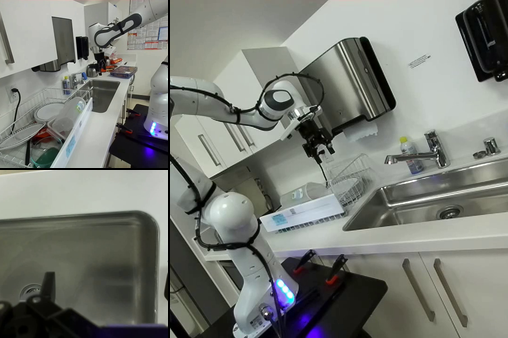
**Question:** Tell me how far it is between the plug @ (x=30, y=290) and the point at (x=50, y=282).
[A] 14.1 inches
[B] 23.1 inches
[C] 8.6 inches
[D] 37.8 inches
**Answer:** B

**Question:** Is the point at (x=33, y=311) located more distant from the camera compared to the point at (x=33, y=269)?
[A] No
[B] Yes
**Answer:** A

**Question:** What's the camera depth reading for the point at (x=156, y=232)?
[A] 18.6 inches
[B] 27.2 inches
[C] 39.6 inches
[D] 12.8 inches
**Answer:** A

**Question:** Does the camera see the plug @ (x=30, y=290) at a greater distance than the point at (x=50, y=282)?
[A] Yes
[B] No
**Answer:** A

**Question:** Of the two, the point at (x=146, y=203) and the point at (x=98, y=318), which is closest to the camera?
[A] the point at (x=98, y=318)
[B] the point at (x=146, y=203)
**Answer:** B

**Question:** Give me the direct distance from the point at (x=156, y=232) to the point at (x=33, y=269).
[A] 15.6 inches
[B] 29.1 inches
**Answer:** A

